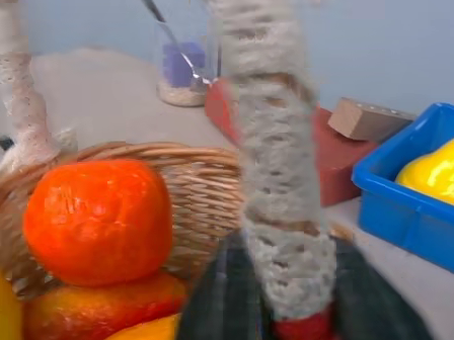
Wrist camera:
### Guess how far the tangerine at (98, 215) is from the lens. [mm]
approximately 169 mm

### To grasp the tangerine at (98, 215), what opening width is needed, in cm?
approximately 6.5 cm

